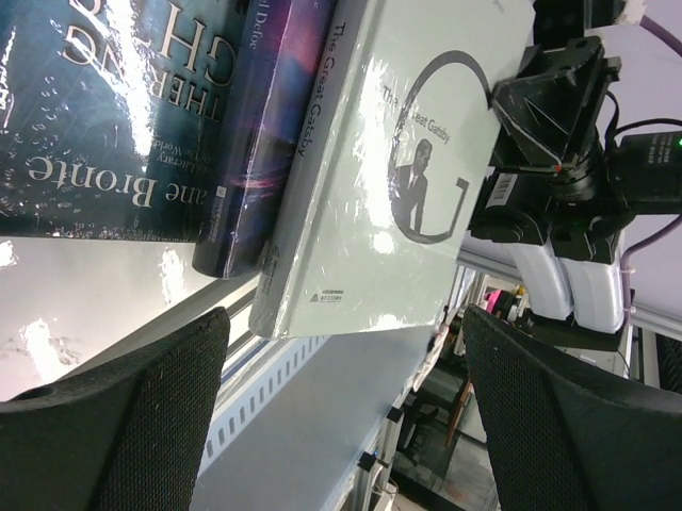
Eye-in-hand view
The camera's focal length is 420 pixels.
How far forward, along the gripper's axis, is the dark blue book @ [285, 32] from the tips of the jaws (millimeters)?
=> 77
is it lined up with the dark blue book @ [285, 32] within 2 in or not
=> nope
